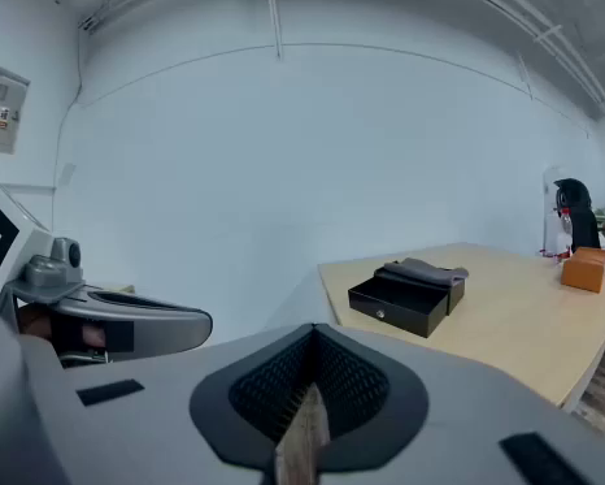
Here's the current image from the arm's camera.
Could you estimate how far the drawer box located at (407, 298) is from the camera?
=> Roughly 0.505 meters.
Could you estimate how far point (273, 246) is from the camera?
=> Roughly 1.058 meters.
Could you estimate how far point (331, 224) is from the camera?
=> Roughly 1.047 meters.
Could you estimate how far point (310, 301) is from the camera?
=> Roughly 1.105 meters.
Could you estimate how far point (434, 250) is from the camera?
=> Roughly 0.989 meters.
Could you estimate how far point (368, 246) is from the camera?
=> Roughly 1.067 meters.
